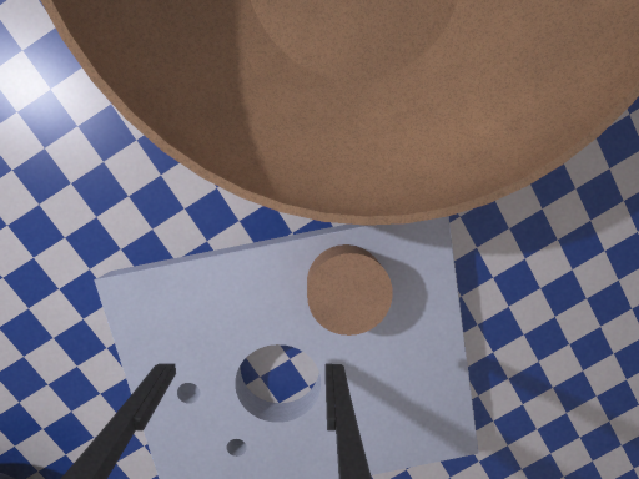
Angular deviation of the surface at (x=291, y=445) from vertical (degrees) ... 90°
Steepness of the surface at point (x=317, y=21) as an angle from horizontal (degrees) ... 0°
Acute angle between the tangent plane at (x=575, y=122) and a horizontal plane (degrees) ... 80°
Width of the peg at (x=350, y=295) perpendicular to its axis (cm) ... 4 centimeters
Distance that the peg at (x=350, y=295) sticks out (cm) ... 2 centimeters
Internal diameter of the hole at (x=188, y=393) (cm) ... 1 centimeter
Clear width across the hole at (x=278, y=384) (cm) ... 4 centimeters
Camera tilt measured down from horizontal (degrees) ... 79°
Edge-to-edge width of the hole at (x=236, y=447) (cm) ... 1 centimeter
